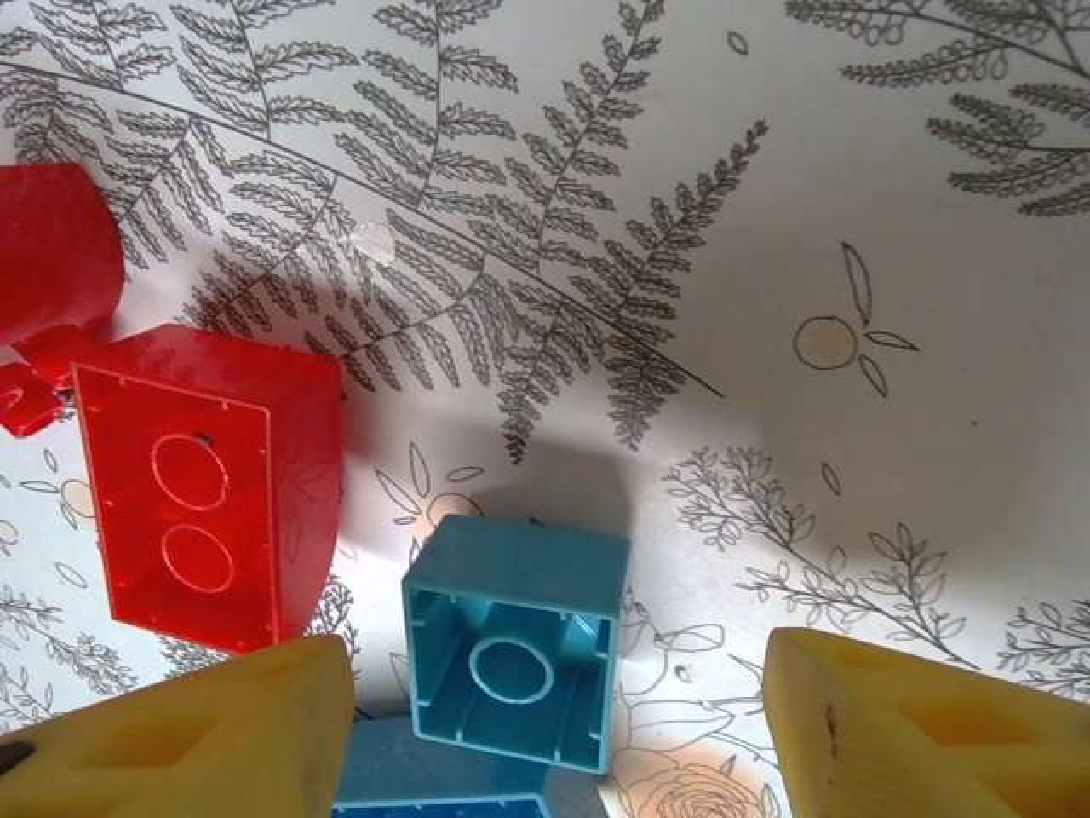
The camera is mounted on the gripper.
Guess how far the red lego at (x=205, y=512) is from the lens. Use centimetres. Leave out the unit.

10.0

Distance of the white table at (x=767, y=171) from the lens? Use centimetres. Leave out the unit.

8.7

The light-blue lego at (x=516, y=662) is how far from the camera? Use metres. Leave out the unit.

0.103

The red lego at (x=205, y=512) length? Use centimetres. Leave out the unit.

5.1

